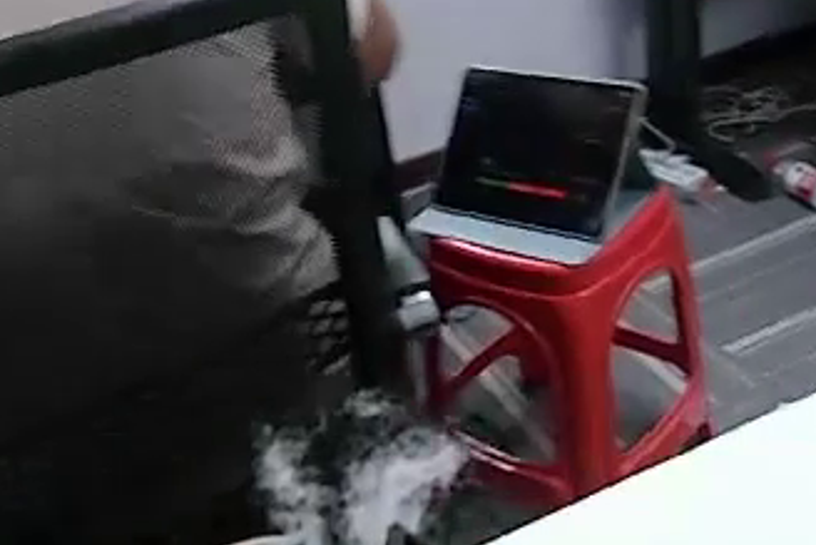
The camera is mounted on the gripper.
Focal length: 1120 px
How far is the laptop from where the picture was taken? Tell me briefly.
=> Its depth is about 1.37 m.
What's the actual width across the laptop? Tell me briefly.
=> My estimate is 0.25 m.
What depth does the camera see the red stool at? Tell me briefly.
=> Depth: 1.33 m.
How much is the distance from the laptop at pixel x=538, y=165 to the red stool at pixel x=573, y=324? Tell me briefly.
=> Close to 0.20 m.
